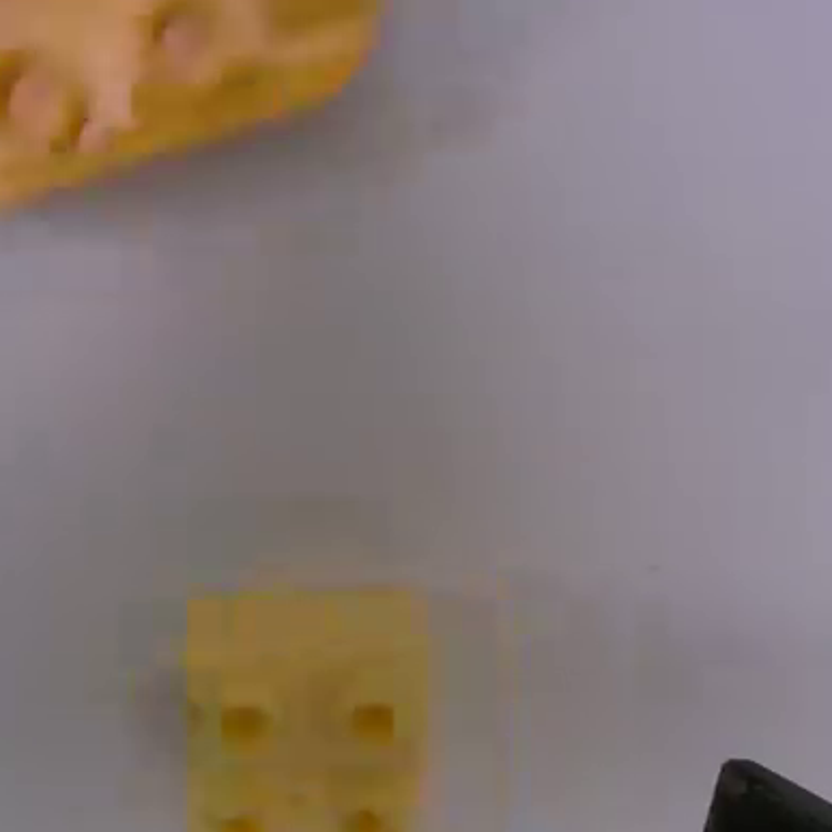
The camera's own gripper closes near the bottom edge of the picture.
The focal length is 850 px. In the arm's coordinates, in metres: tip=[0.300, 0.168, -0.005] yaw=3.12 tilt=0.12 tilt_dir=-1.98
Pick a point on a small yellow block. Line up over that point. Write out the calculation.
Small yellow block: at (306, 734)
Spot straight below the gripper: (294, 759)
Gap right in the picture ≈ 0.002 m
Gap up in the picture ≈ 0.003 m
Picture right, in the arm's axes = (cos(yaw), sin(yaw)) = (cos(3.12), sin(3.12)) = (-1.000, 0.022)
Picture up, in the arm's axes = (-sin(yaw), cos(yaw)) = (-0.022, -1.000)
Move = gap right · picture right + gap up · picture up = 0.002 · (-1.000, 0.022) + 0.003 · (-0.022, -1.000) = (-0.002, -0.003) m
Target = tip + move = (0.300, 0.168) + (-0.002, -0.003) = (0.298, 0.165) m
Length of the move = √((-0.002)² + (-0.003)²) = 0.004 m
Lined up to begin with (within 0.02 m)? 0.004 < 0.02, so yes
